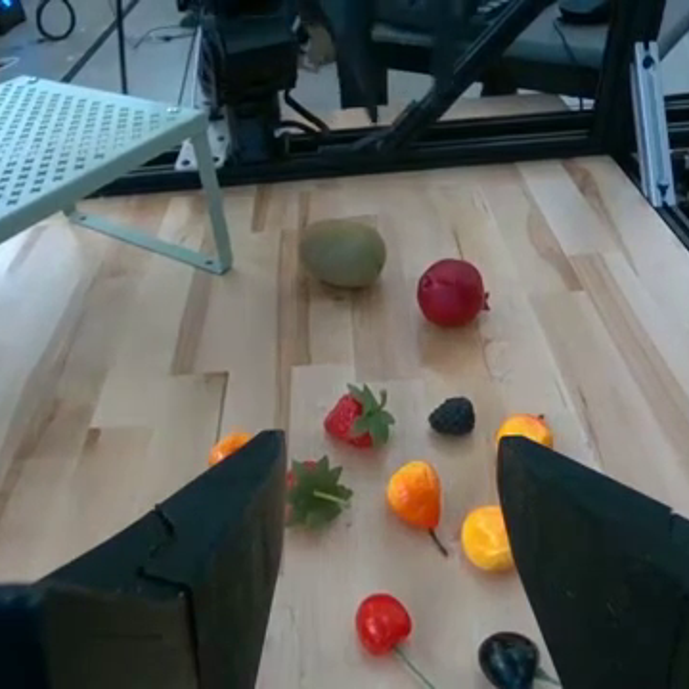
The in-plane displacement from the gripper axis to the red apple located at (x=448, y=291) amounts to 2.6 in right and 2.0 in down.
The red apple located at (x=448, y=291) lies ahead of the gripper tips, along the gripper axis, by 12.4 in.
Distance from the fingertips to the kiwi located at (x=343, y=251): 14.5 in.
